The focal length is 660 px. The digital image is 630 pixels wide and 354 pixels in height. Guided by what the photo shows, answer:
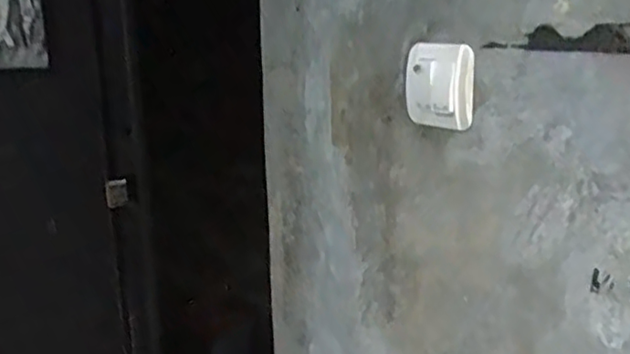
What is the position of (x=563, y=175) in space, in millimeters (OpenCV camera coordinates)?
(207, -1, 545)

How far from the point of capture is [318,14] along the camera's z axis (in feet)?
2.680

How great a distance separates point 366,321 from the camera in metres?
0.811

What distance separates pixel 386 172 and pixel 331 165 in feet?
0.356

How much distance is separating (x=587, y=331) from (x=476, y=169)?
0.571 feet

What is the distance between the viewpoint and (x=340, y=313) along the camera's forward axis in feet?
2.822

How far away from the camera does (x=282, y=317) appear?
3.331ft

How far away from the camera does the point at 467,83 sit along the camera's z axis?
2.027 ft

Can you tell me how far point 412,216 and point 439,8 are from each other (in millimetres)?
220

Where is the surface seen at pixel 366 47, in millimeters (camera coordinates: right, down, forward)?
(59, -148, 753)

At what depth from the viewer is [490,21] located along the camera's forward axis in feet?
1.934

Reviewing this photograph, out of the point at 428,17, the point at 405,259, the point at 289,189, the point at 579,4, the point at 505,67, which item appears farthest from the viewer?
the point at 289,189

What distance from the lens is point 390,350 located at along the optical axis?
2.507ft

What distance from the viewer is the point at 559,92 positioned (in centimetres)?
53.8

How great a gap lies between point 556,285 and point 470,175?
129 millimetres

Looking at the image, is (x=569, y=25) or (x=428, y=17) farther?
(x=428, y=17)

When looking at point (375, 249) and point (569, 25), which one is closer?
point (569, 25)

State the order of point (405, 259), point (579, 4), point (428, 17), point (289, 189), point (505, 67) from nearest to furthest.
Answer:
point (579, 4)
point (505, 67)
point (428, 17)
point (405, 259)
point (289, 189)

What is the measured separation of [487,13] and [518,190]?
0.162m

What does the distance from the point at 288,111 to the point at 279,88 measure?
3.5 cm

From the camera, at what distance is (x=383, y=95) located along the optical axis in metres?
0.724

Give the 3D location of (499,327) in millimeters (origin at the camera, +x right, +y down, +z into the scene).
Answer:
(178, 145, 630)
